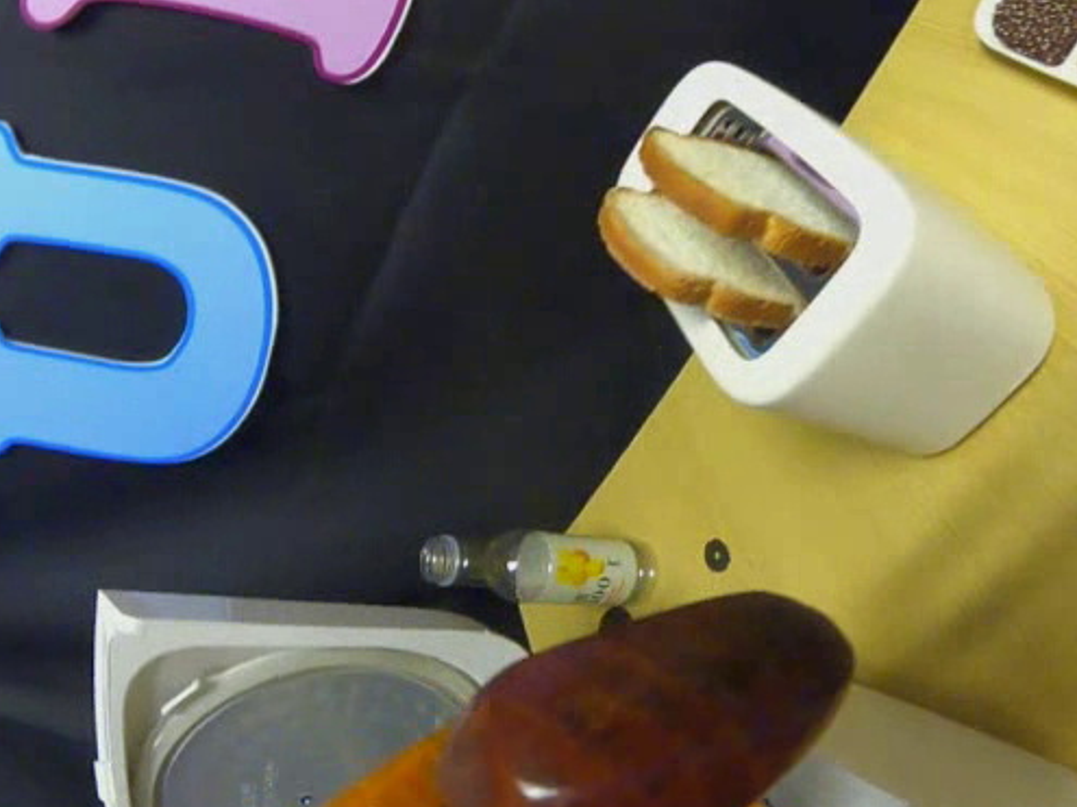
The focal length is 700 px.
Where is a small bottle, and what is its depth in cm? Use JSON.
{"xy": [547, 568], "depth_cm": 53.9}
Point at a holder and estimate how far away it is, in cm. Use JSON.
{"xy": [869, 309], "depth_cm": 24.7}
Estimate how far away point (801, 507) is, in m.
0.45
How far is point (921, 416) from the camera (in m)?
0.31
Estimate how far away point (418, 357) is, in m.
0.58
